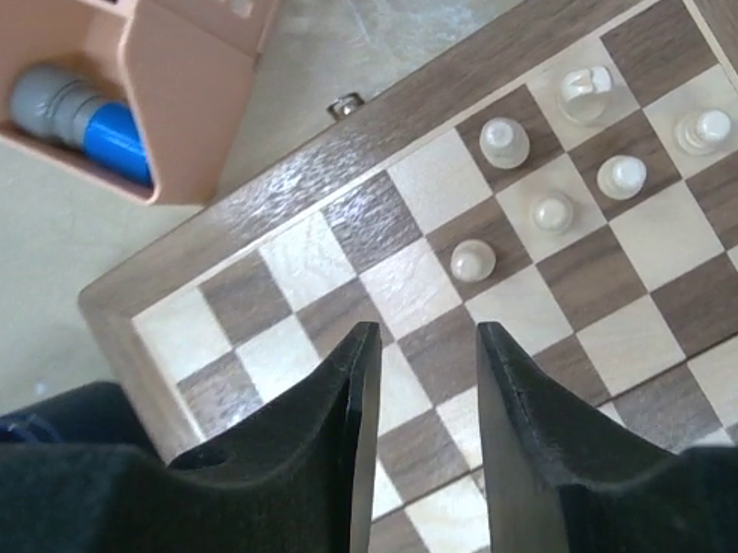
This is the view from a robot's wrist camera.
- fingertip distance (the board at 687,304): 12.7 centimetres
